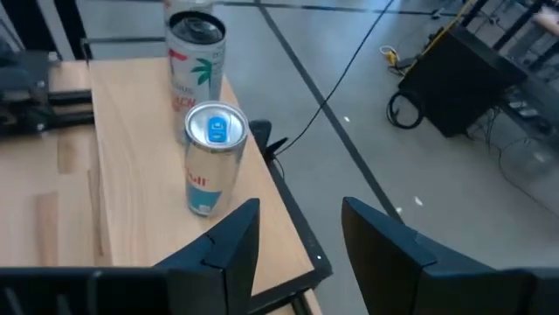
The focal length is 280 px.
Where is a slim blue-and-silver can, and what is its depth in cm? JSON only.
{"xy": [212, 157], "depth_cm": 23.6}
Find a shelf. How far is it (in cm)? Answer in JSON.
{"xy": [131, 184], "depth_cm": 33.0}
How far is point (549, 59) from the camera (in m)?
2.20
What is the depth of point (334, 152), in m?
1.79
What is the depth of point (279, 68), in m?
2.14
